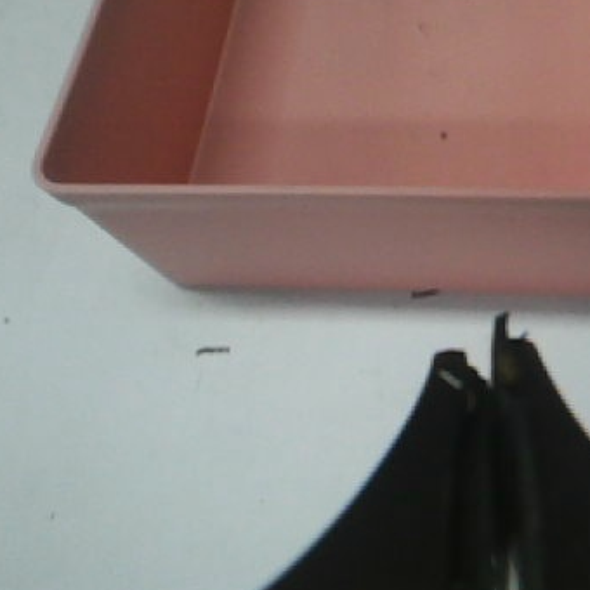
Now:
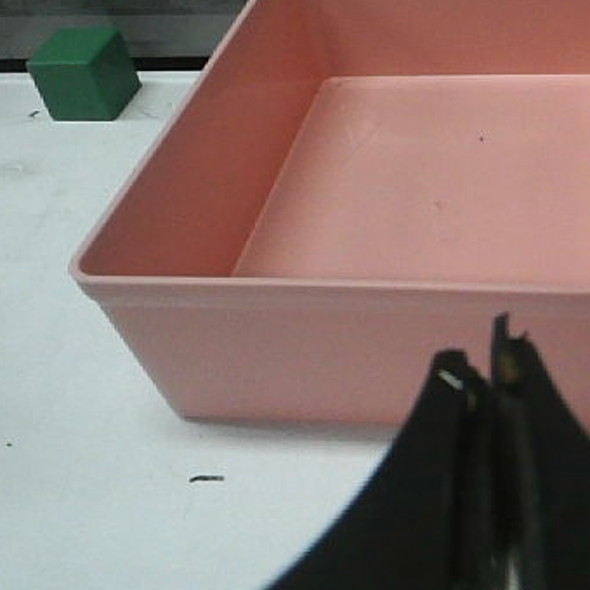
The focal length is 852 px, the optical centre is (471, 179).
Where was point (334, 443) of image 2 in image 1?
[335, 308]
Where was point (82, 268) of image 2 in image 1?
[47, 173]
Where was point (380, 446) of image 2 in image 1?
[382, 311]
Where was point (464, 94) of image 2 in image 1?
out of view
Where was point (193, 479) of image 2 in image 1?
[199, 352]
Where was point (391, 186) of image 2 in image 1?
[366, 2]
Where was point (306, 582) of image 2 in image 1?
on the gripper
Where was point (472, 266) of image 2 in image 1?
[462, 102]
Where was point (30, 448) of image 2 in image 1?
[29, 322]
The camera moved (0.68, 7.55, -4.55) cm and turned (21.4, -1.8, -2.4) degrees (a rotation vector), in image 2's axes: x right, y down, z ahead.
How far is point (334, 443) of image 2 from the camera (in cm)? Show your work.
Same point in image 1: (335, 308)
Lens distortion: small
With the camera's turn undone = (335, 308) rotated by (-21.4, 1.8, 2.4) degrees = (332, 663)
Shift in y = 663 − 443 = 220 px
Pixels from centre = 663 − 179 = 484 px
Depth = (focal length × move down − pixels from centre × move ahead) / shift = (852 × 7.55 − 484 × (-4.55)) / 220 = (6432.6 − (-2202.2)) / 220 = 8634.8 / 220 = 39.2 cm
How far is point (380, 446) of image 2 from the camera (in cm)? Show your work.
Same point in image 1: (382, 311)
Lens distortion: small
With the camera's turn undone = (382, 311) rotated by (-21.4, 1.8, 2.4) degrees = (385, 670)
Shift in y = 670 − 446 = 224 px
Pixels from centre = 670 − 179 = 491 px
Depth = (focal length × move down − pixels from centre × move ahead) / shift = (852 × 7.55 − 491 × (-4.55)) / 224 = (6432.6 − (-2234.05)) / 224 = 8666.65 / 224 = 38.7 cm
